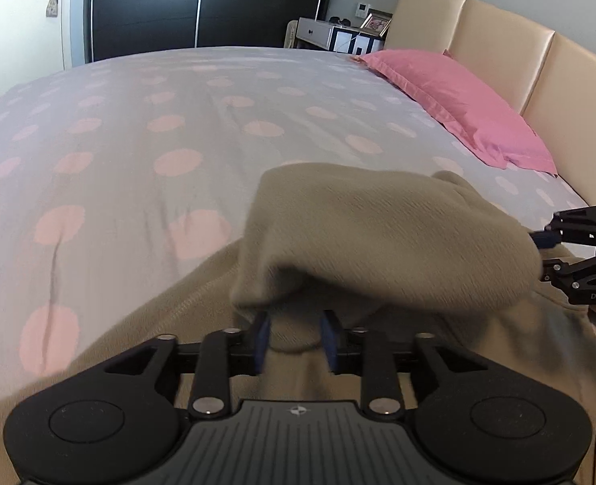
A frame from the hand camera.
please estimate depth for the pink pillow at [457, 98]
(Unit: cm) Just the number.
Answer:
74.5
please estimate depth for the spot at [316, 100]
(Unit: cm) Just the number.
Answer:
66.2
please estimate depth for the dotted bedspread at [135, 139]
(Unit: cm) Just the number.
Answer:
41.5
